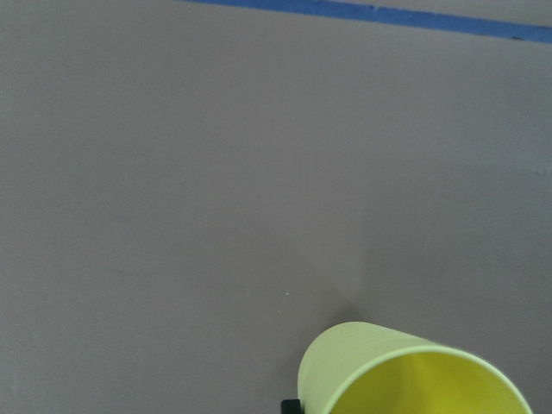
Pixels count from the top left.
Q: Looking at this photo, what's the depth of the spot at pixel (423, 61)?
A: Roughly 9in
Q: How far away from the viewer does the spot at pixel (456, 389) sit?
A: Roughly 8in
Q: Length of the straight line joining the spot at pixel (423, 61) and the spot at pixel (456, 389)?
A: Roughly 7in
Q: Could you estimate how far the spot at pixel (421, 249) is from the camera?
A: Roughly 9in
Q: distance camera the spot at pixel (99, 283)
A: Roughly 8in
